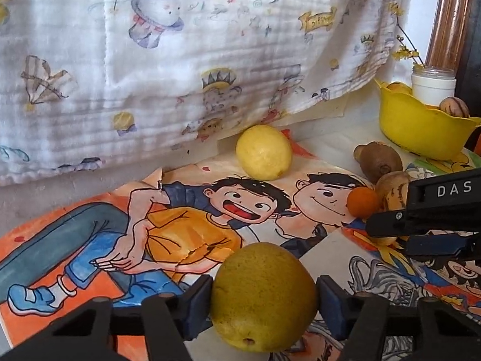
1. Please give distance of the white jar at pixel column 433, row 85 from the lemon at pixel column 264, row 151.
33.8cm
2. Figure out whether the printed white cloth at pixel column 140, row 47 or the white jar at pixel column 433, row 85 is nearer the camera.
The printed white cloth
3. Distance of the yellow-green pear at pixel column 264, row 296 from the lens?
12.3cm
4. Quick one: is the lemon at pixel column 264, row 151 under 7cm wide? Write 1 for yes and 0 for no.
1
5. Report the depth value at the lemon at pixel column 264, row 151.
29.1cm
